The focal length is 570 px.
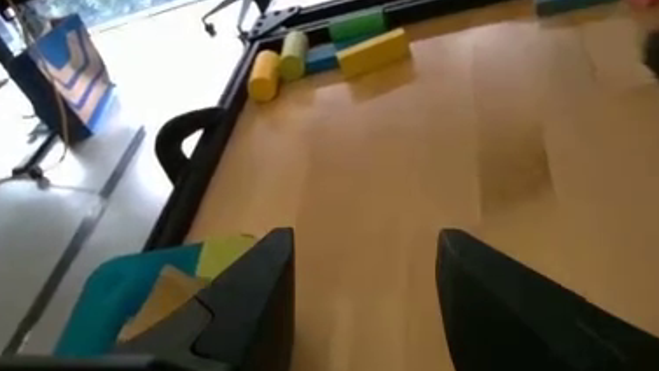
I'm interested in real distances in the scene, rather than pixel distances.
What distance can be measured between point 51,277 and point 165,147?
5.604 feet

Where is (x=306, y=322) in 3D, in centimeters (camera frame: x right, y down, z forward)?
(-1.5, 8.8, 36.9)

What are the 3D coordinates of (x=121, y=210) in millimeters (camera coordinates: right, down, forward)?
(-816, 98, 2176)

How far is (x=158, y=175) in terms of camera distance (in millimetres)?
2280

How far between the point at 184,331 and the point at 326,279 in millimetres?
330

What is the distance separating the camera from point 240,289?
0.257 ft

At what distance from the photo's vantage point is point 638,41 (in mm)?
472

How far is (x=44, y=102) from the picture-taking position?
2.701m

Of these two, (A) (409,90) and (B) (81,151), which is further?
(B) (81,151)

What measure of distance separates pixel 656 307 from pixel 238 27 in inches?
121.98

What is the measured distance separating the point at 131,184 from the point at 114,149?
370 millimetres

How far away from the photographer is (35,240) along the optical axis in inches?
86.83

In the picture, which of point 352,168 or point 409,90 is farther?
point 409,90

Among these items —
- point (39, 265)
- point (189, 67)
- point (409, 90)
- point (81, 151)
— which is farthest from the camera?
point (189, 67)

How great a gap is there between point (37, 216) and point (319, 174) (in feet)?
7.413

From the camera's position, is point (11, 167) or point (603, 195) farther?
point (11, 167)

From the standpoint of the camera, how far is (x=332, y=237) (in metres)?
0.419

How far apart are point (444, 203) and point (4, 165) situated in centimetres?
300.8

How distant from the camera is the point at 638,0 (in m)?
0.506

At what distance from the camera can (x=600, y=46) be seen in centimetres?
48.5

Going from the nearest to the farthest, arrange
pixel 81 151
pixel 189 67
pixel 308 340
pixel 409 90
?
pixel 308 340 → pixel 409 90 → pixel 81 151 → pixel 189 67

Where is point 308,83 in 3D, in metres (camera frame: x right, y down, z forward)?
(-0.023, -0.110, 0.601)

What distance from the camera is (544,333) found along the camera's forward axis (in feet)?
0.223
